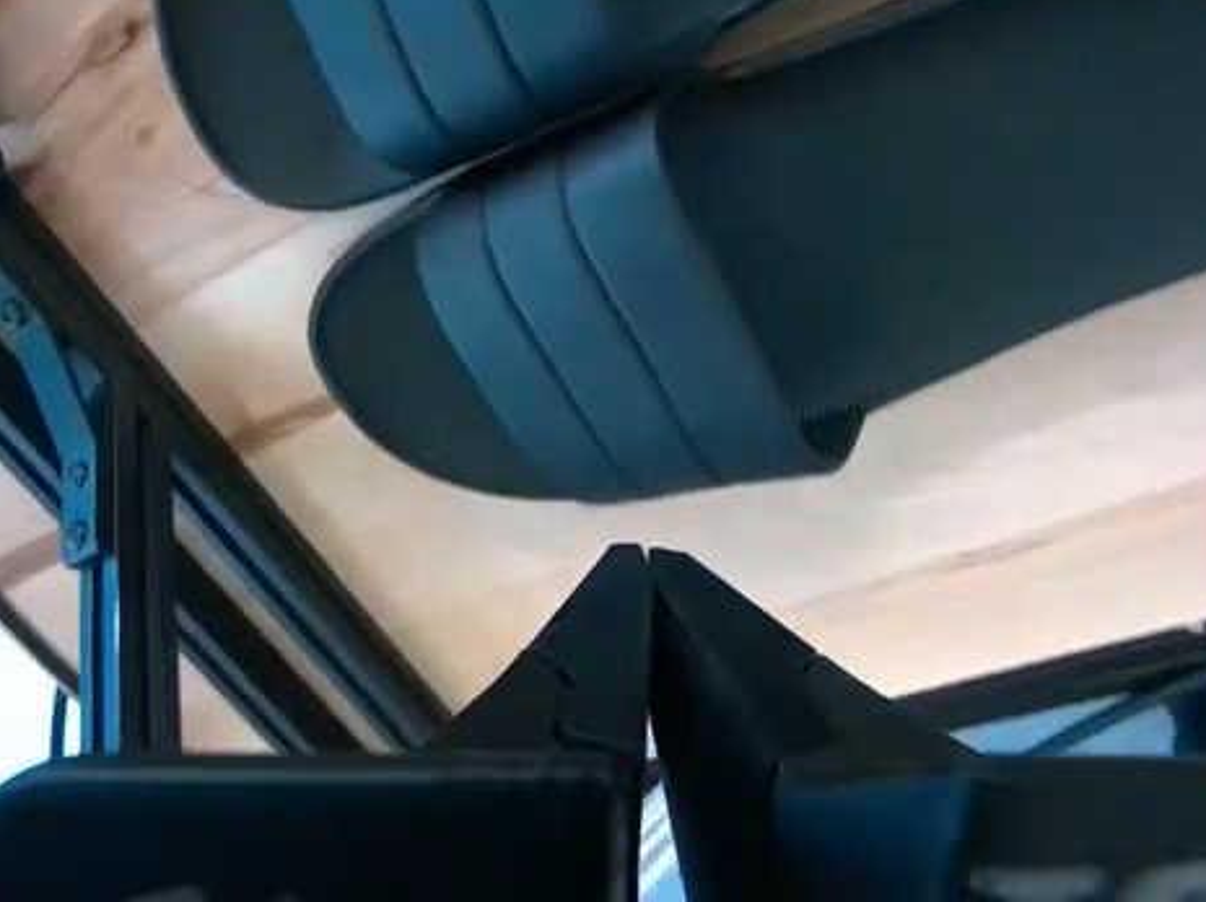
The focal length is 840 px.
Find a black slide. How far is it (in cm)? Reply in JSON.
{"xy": [1010, 213], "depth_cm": 19.8}
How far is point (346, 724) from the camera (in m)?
0.365
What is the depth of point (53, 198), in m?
0.265
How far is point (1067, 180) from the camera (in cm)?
19.2
